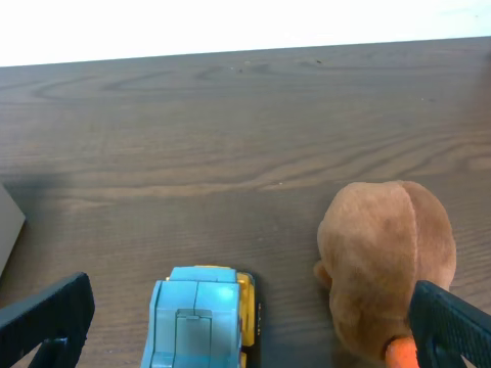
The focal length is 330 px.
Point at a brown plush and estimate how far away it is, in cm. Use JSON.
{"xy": [387, 245], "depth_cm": 18.4}
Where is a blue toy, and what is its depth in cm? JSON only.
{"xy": [203, 305], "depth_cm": 16.2}
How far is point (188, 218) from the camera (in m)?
0.303
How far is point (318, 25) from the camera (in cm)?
56.5
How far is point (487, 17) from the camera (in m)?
0.595
